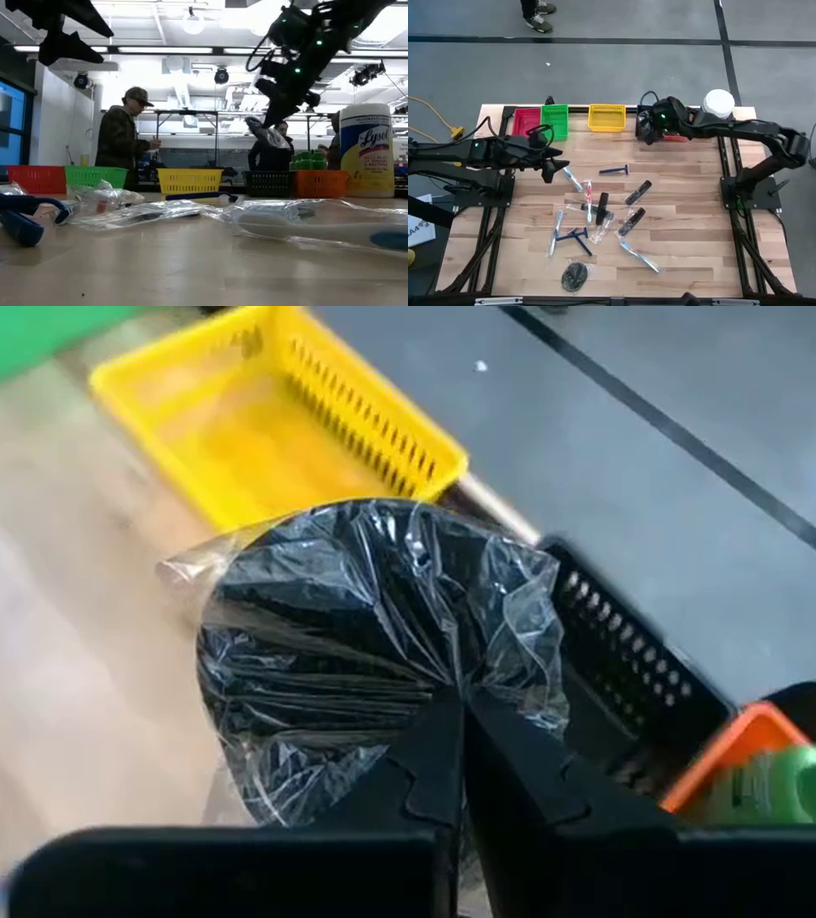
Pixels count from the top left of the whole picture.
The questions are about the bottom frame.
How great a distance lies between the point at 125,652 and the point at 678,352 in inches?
78.43

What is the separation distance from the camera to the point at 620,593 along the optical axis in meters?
0.243

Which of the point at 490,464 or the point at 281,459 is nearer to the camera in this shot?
the point at 281,459

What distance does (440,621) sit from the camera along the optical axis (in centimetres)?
11.7

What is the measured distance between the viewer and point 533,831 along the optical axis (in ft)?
0.207

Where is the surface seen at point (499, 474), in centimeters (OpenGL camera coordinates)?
(24.0, 35.9, -144.0)

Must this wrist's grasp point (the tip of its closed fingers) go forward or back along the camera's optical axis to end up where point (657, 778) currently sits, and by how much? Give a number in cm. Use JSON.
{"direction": "forward", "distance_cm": 13.9}

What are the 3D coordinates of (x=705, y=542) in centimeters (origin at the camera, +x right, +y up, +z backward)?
(78.7, 18.1, -143.0)

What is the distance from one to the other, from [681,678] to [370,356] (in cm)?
155.2

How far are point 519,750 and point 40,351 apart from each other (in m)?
0.383

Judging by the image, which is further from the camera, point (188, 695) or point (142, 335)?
point (142, 335)

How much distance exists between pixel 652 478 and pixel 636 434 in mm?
159

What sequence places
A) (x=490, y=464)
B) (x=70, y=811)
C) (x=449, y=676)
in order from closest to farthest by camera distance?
1. (x=449, y=676)
2. (x=70, y=811)
3. (x=490, y=464)

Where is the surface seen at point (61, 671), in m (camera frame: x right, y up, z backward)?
(-0.159, -0.027, -0.252)

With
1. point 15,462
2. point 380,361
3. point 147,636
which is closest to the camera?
point 147,636

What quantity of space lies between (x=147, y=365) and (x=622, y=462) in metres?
1.476

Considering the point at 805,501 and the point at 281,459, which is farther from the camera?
the point at 805,501

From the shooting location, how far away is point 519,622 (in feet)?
0.398

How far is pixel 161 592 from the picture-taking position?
0.275 metres

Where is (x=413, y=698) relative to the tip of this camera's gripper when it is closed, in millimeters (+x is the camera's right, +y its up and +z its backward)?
(-11, 1, -5)

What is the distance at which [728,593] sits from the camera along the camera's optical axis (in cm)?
136.8

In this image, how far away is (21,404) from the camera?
0.313 m

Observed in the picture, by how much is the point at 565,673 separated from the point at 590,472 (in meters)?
1.340

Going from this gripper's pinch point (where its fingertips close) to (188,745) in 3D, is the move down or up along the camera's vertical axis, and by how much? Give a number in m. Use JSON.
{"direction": "down", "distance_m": 0.041}

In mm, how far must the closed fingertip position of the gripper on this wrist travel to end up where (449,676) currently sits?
8

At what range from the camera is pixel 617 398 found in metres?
1.622

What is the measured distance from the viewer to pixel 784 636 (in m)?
1.333
